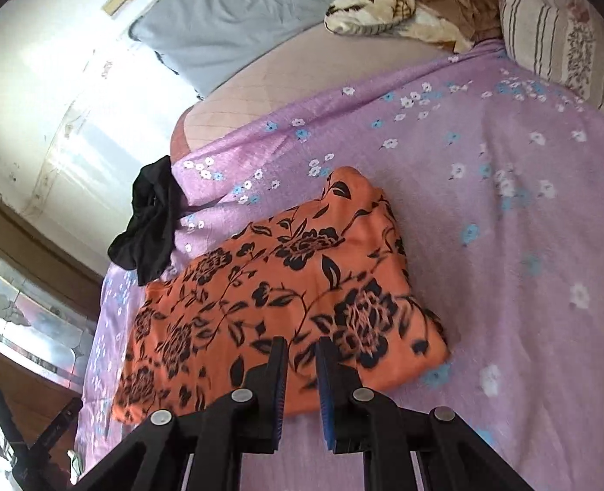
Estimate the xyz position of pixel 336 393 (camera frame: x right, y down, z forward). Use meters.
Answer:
(0.012, 0.048, 0.077)

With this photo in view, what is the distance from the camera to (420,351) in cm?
14.8

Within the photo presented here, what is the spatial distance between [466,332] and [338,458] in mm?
138

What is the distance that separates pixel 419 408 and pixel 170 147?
73.5 centimetres

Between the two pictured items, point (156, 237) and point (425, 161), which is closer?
point (425, 161)

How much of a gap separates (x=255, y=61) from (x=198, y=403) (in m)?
0.67

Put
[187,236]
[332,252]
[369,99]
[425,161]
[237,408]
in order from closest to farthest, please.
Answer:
1. [237,408]
2. [332,252]
3. [425,161]
4. [369,99]
5. [187,236]

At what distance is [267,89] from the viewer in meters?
0.48

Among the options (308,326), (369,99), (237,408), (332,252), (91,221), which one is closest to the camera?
(237,408)

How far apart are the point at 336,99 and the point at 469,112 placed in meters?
0.24

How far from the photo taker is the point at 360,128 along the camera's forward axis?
42.1 centimetres

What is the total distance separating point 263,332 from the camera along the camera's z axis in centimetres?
23.7

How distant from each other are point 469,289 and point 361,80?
43.1cm

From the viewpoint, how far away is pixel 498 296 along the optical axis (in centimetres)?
16.3

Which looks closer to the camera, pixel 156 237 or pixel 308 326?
pixel 308 326

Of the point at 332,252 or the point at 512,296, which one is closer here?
the point at 512,296

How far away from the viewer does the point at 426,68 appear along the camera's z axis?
0.39 meters

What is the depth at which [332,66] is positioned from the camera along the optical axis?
0.44 m

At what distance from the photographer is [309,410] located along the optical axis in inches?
7.32

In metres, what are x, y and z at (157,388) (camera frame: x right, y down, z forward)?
(-0.187, 0.179, 0.268)

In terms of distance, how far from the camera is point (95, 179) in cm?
80.1

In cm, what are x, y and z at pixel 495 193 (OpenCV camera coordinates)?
(19.5, -5.8, 21.4)

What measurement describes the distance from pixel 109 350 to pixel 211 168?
1.675ft
